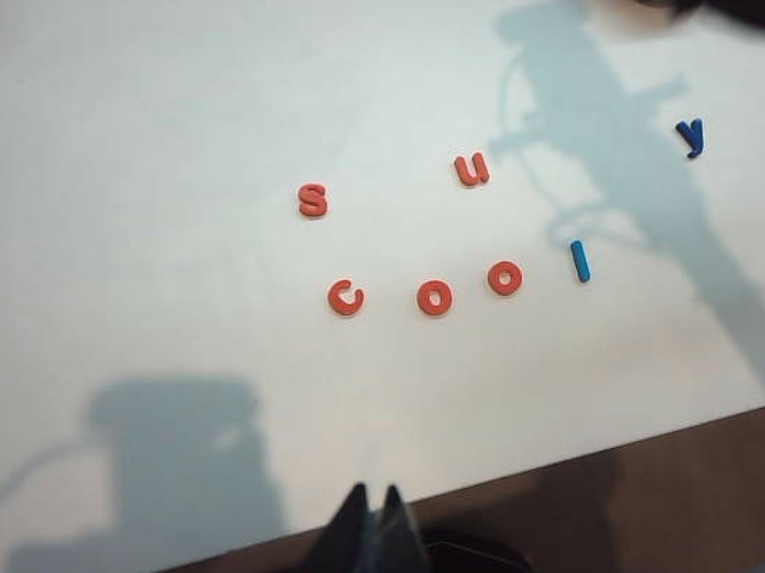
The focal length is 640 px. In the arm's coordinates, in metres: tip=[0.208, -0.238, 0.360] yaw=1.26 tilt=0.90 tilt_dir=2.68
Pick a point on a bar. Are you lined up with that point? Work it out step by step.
Bar: at (582, 259)
Going straight down, the gripper lands at: (312, 508)
Offset right in the image: about 0.184 m
Offset up in the image: about 0.179 m
Image right, in the arm's axes = (cos(yaw), sin(yaw)) = (cos(1.26), sin(1.26)) = (0.306, 0.952)
Image up, in the arm's axes = (-sin(yaw), cos(yaw)) = (-0.952, 0.306)
Move = offset right * image right + offset up * image up = 0.184 * (0.306, 0.952) + 0.179 * (-0.952, 0.306) = (-0.114, 0.230) m
Target = tip + move = (0.208, -0.238) + (-0.114, 0.230) = (0.094, -0.008) m
Length of the move = sqrt((-0.114)^2 + 0.230^2) = 0.257 m
Lined up (within 0.02 m)? 0.257 >= 0.02, so no
